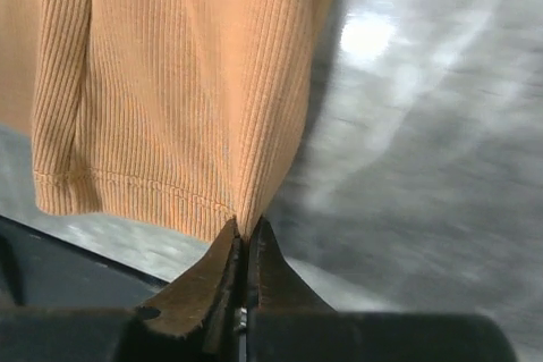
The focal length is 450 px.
- from the fingertips, is the ribbed tan cloth near 141,38 under 3 centimeters away
Return a boolean.
- False
